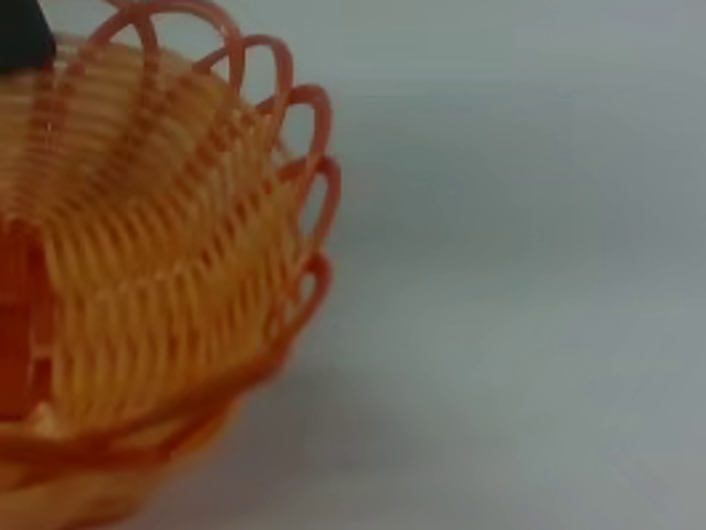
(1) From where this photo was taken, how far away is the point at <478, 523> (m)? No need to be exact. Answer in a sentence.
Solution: The point at <478, 523> appears at a camera distance of 0.34 metres.
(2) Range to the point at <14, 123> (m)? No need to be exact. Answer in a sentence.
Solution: The point at <14, 123> lies at roughly 0.36 metres from the camera.
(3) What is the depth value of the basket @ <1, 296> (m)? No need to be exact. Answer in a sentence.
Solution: The basket @ <1, 296> is at a depth of 0.35 metres.
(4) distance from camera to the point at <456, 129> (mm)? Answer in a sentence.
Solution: The distance between the lens and the point at <456, 129> is 482 millimetres.
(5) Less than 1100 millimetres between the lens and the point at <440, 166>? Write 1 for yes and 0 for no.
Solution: 1
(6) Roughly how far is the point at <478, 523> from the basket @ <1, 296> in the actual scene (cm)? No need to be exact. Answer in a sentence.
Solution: Between the point at <478, 523> and the basket @ <1, 296>, the distance is 11 centimetres.
